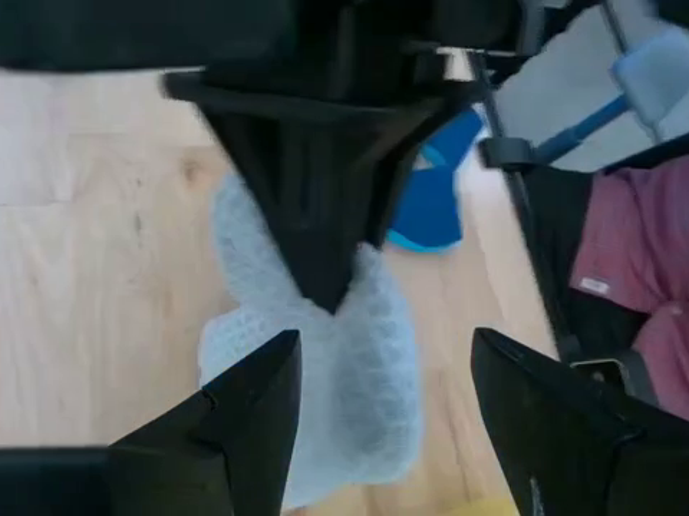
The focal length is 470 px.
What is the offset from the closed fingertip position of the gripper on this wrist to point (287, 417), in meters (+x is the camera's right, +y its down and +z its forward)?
(-0.020, 0.010, -0.021)

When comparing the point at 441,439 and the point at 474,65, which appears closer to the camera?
the point at 441,439

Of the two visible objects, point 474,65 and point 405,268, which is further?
point 474,65

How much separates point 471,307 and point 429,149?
0.412ft

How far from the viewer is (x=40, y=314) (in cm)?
24.6

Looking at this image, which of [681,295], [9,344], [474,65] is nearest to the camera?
[9,344]

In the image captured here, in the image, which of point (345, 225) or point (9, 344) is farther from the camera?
point (9, 344)

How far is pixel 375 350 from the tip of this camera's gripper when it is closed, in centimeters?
1.6

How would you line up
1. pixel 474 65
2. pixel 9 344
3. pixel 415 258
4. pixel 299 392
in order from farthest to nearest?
pixel 474 65, pixel 415 258, pixel 9 344, pixel 299 392

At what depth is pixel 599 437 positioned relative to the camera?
62mm

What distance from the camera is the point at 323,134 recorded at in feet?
0.340

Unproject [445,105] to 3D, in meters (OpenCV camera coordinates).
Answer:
(0.025, -0.038, 0.116)

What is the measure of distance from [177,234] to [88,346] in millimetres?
81

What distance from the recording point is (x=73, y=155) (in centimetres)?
27.7

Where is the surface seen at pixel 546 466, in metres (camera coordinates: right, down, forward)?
(0.033, 0.034, 0.075)

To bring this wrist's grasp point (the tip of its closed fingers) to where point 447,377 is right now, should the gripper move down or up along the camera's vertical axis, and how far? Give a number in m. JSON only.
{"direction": "down", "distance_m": 0.063}

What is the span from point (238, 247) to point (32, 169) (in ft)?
0.647

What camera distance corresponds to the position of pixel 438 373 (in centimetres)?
32.0

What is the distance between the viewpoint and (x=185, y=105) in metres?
0.312

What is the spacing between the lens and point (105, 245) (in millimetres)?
268

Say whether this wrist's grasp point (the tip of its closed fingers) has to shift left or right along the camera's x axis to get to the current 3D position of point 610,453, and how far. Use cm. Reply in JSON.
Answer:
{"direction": "right", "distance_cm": 2.5}

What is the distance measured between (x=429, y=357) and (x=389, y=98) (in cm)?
24.8

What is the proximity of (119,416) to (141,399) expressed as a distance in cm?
1.3

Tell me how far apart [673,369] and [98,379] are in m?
0.621

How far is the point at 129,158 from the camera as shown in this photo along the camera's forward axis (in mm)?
289

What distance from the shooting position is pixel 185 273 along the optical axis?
0.281 meters

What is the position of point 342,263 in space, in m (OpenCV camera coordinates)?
(-0.001, 0.001, 0.123)
